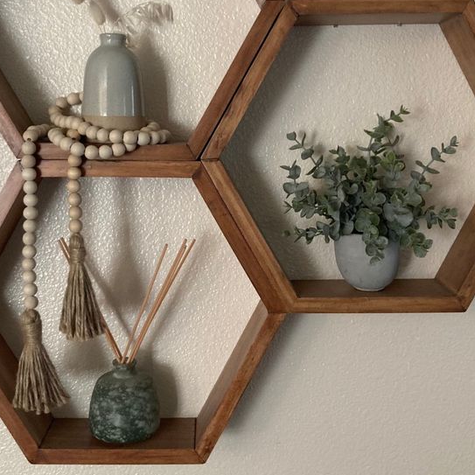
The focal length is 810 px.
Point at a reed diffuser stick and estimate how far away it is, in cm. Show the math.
Location: (103, 320)
Endpoints: (59, 238), (121, 360)
Size in the image = sqrt((121 - 59)^2 + (360 - 238)^2) = 137 px
True size ≈ 16.3 cm
Distance = focal length * true size / size in the image = 810 * 16.3 / 137 = 96.4 cm
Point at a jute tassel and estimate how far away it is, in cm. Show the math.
Location: (36, 371)
Endpoints: (28, 310), (41, 413)
Size in the image = sqrt((41 - 28)^2 + (413 - 310)^2) = 104 px
True size ≈ 11.7 cm
Distance = focal length * true size / size in the image = 810 * 11.7 / 104 = 91.1 cm
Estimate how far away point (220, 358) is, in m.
1.015
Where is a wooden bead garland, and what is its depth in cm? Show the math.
Location: (78, 289)
Endpoints: (36, 412), (80, 94)
Size in the image = sqrt((80 - 36)^2 + (412 - 94)^2) = 321 px
True size ≈ 35.9 cm
Distance = focal length * true size / size in the image = 810 * 35.9 / 321 = 90.6 cm
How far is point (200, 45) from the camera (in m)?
0.987
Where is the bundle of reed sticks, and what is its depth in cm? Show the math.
Location: (155, 306)
Endpoints: (115, 355), (185, 238)
Size in the image = sqrt((185 - 115)^2 + (355 - 238)^2) = 136 px
True size ≈ 16.4 cm
Distance = focal length * true size / size in the image = 810 * 16.4 / 136 = 97.7 cm
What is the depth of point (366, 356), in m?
1.027
